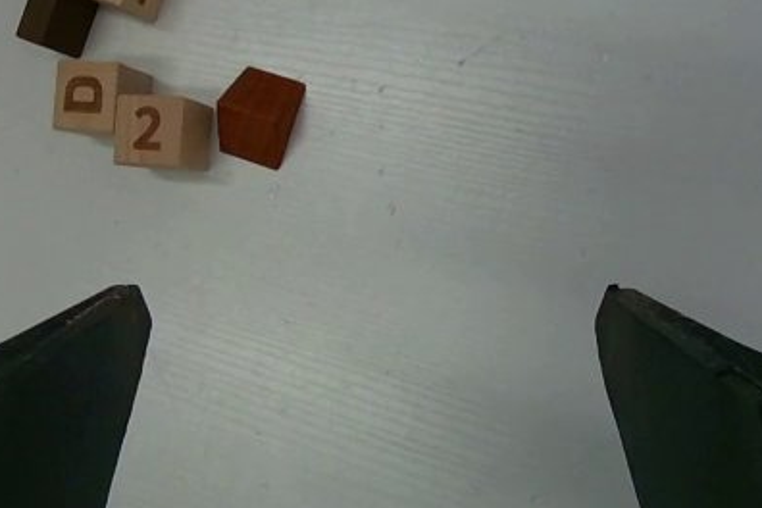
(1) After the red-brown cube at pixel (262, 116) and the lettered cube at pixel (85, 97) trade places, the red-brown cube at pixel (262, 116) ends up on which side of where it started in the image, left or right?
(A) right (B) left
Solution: (B)
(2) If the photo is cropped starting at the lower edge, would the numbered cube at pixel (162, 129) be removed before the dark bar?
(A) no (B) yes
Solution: (B)
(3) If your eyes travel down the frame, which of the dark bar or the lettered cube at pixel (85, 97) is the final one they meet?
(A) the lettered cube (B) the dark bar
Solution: (A)
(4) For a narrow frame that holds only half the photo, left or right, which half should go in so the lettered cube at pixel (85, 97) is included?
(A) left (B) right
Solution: (A)
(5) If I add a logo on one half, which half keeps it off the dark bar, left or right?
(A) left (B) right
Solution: (B)
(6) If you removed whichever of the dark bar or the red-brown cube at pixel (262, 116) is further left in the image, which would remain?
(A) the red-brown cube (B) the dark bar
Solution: (A)
